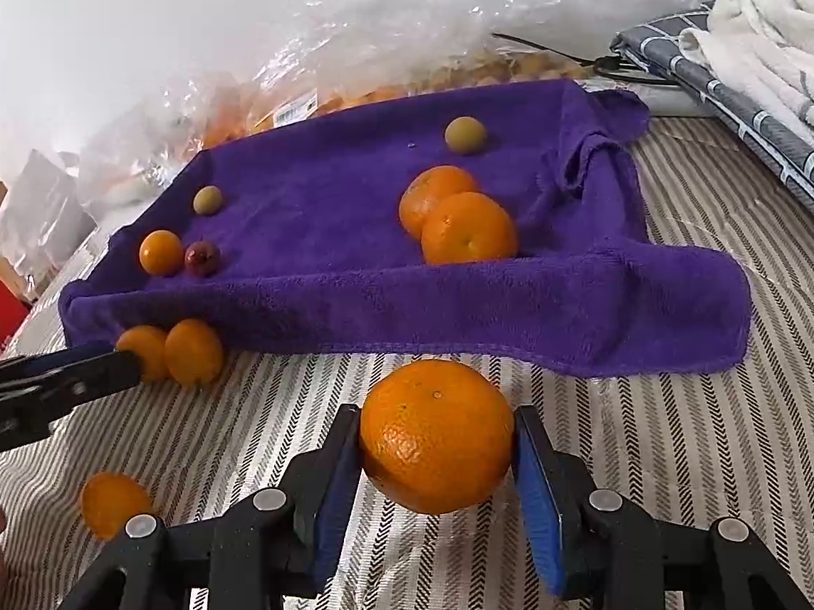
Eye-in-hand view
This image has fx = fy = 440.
is the orange at (434, 423) thinner than 0.6 inches across
Format: JSON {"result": false}
Identify whichever of the yellow-green fruit at (466, 134) and the striped cloth at (802, 445) lies farther from the camera. Format: JSON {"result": "yellow-green fruit"}
what's the real distance the yellow-green fruit at (466, 134) to the striped cloth at (802, 445)
Answer in inches. Roughly is fine. Format: JSON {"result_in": 10}
